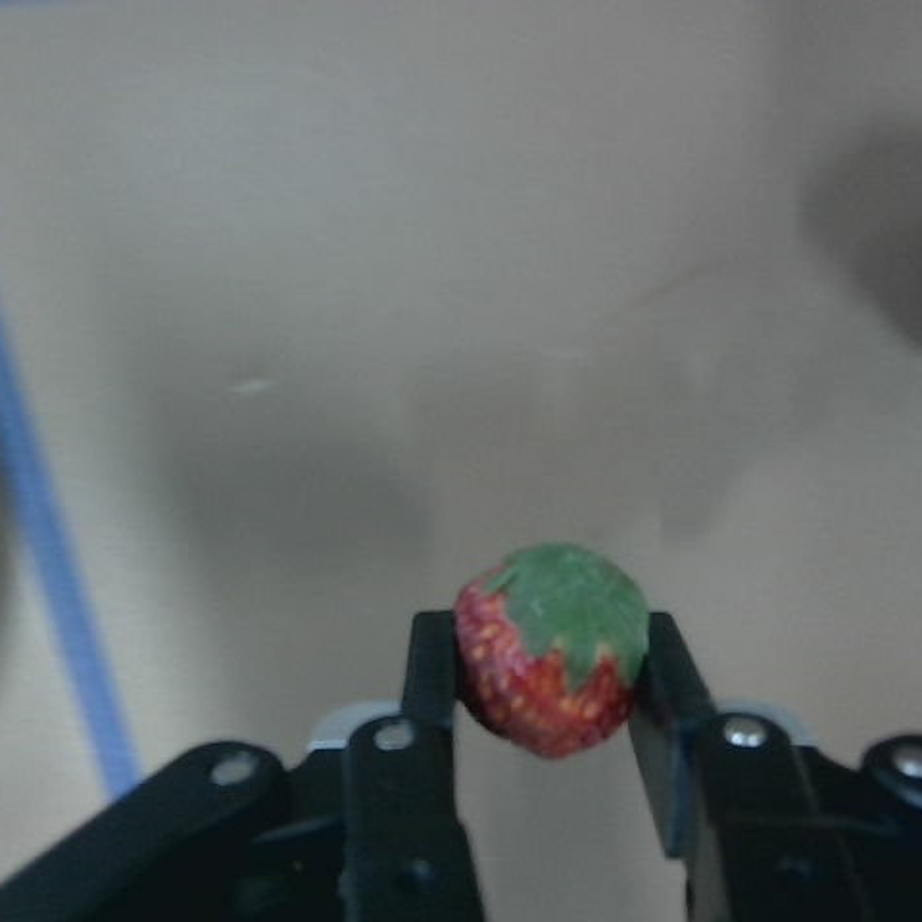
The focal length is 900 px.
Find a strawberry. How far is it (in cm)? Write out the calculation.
Position in the image: (552, 625)
Edge pixels: (551, 544), (551, 757)
Size in pixels = 757 - 544 = 213 px
True size ≈ 3.2 cm
Distance from the camera = focal length * true size / size in pixels = 900 * 3.2 / 213 = 13.5 cm
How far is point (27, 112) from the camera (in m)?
0.154
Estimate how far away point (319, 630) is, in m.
0.197
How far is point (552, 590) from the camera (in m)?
0.134
